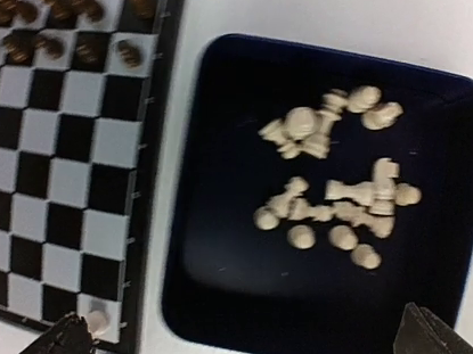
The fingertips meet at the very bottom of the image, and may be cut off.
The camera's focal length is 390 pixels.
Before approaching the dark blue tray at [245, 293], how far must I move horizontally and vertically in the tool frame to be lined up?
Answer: Right 0.2 cm / down 12.4 cm.
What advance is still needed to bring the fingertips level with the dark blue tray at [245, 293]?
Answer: Approximately 12.6 cm.
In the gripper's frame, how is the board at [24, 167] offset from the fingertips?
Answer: Left 16.3 cm / down 4.6 cm / forward 16.6 cm.
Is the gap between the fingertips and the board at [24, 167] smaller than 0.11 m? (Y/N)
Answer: N.
